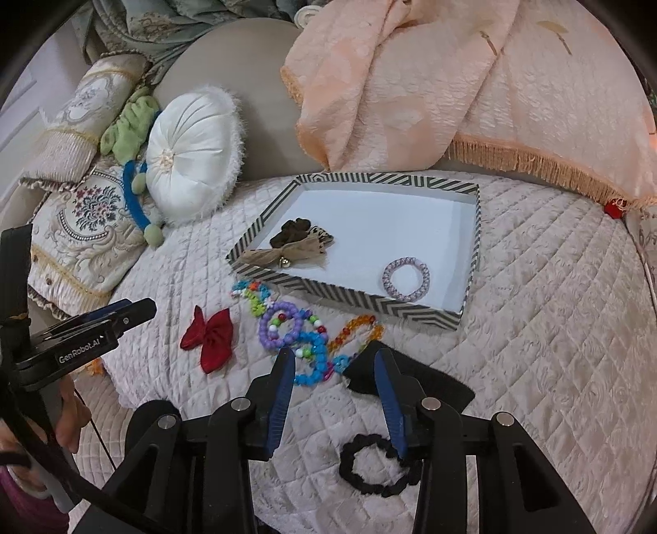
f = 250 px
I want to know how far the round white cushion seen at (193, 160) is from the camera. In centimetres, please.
~47.0 centimetres
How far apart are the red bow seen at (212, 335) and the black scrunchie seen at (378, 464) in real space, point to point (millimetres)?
~241 millimetres
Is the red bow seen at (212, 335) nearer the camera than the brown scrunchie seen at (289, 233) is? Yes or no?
Yes
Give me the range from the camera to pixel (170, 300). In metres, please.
~0.401 metres
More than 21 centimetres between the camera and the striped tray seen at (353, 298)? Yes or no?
Yes
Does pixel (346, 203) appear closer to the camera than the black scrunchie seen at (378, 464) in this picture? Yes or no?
No
